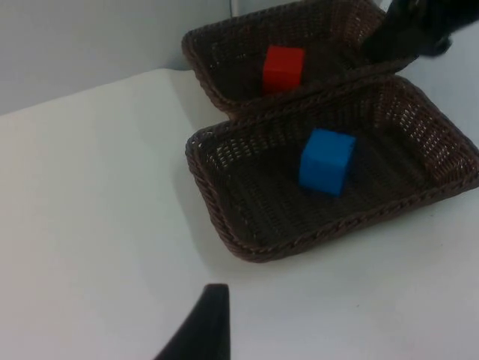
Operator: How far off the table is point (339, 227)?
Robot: Its height is 63 mm.
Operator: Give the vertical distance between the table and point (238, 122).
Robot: Its height is 61 mm.
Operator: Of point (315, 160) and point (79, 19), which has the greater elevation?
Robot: Point (79, 19) is higher.
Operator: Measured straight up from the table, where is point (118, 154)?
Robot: It's 0 mm up.
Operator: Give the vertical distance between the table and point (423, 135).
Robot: It's 38 mm up.
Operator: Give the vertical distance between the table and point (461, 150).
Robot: Its height is 58 mm.
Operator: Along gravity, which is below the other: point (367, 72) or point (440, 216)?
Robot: Point (440, 216) is lower.
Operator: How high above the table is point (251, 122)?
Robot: Its height is 60 mm.
